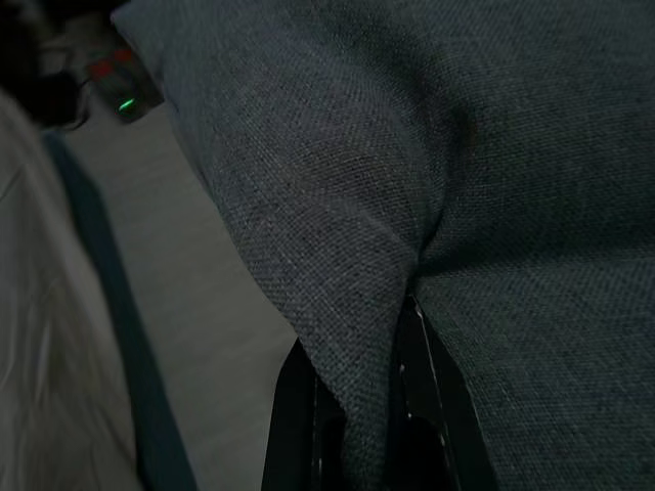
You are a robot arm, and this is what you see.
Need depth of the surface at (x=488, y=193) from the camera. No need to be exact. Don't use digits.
nine centimetres

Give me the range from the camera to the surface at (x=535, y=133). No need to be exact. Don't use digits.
eight centimetres

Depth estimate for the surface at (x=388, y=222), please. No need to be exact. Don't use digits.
eight centimetres

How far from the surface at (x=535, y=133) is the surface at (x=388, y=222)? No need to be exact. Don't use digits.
four centimetres

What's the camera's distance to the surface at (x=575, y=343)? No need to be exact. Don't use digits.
eight centimetres

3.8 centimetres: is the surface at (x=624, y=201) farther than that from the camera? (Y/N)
Y

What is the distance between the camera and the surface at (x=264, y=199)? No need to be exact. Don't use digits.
eight centimetres

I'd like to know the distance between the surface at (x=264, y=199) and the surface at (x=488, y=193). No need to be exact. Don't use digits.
five centimetres

